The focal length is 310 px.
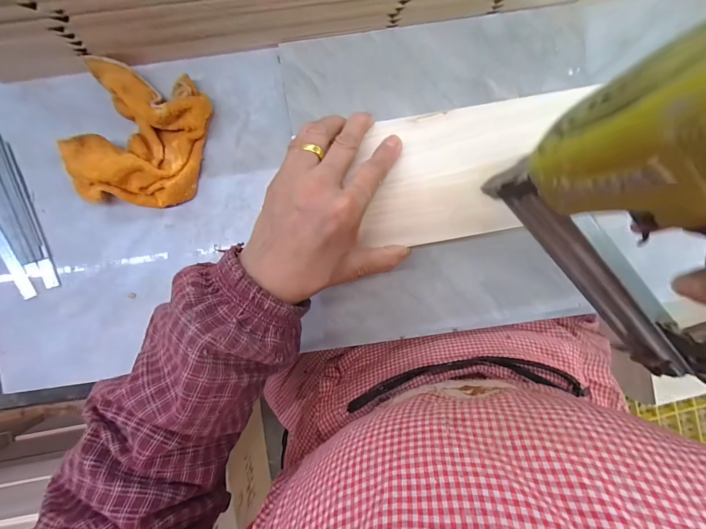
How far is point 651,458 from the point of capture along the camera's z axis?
13.1 centimetres

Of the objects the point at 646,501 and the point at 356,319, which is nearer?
the point at 646,501

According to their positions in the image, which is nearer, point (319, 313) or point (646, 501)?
point (646, 501)

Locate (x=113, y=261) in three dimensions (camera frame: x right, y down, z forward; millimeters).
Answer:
(-240, -3, 315)

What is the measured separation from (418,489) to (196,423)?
0.404ft

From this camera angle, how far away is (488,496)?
0.411ft

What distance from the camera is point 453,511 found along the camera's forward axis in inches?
4.92

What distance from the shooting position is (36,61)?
11.30 inches

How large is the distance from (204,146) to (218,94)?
0.05 metres

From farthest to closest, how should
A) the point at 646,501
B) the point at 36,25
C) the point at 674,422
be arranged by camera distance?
the point at 674,422 > the point at 36,25 > the point at 646,501

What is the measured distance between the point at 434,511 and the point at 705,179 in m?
0.16

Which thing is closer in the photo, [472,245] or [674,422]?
[472,245]

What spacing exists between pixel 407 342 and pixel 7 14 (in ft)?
1.39

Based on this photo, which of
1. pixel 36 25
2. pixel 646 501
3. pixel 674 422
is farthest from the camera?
pixel 674 422

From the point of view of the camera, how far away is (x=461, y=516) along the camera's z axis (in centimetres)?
12.3

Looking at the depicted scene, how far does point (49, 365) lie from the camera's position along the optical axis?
1.063ft

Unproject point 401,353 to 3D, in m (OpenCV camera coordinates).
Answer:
(0.051, 0.094, 0.331)

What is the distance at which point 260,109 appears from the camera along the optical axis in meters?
0.31

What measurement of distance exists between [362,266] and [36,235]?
338mm

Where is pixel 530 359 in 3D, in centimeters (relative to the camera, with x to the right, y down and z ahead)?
(17.2, 9.2, 30.4)

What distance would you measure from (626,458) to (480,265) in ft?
0.67

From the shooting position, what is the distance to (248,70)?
306 millimetres

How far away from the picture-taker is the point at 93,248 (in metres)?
0.31
